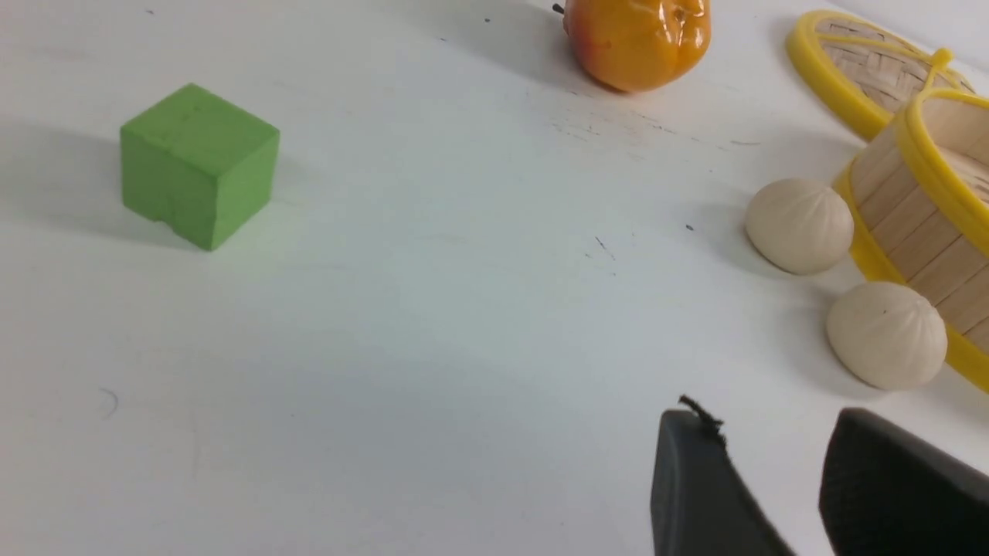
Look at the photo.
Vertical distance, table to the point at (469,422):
0.000 m
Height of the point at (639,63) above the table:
0.030 m
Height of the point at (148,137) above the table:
0.035 m
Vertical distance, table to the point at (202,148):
0.035 m
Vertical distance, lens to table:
0.190 m
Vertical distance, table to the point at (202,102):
0.035 m
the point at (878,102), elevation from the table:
0.018 m
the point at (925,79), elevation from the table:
0.034 m
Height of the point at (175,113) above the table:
0.035 m
